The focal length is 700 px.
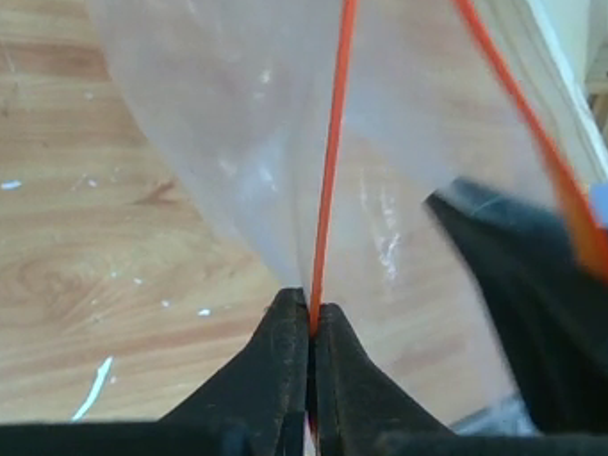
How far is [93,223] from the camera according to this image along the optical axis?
33.0 centimetres

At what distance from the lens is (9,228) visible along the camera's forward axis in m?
0.30

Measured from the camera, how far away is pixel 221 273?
0.39 m

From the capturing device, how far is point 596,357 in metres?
0.15

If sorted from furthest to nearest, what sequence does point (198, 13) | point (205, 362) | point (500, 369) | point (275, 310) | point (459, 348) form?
point (500, 369), point (459, 348), point (205, 362), point (198, 13), point (275, 310)

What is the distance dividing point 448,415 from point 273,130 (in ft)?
1.03

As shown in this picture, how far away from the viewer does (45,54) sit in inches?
12.03

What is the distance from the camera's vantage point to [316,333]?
122 mm

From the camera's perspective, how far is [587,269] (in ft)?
0.56

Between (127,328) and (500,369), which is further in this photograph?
(500,369)

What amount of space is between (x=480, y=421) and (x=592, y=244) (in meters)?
0.47

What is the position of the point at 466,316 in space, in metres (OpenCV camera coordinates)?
(0.133, 0.072, 0.567)

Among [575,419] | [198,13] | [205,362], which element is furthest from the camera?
[205,362]

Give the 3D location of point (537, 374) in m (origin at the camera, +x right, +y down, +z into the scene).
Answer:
(0.066, 0.041, 0.195)

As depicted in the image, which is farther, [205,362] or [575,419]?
[205,362]

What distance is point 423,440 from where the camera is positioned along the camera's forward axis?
0.112ft

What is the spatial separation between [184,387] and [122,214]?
0.338 ft

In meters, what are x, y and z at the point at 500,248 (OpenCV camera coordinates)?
(0.052, 0.005, 0.185)

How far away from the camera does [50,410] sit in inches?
12.82

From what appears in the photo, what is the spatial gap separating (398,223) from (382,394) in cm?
40.1

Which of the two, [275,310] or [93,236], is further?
[93,236]

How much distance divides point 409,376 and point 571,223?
0.36 m

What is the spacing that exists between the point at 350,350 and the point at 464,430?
1.703 feet
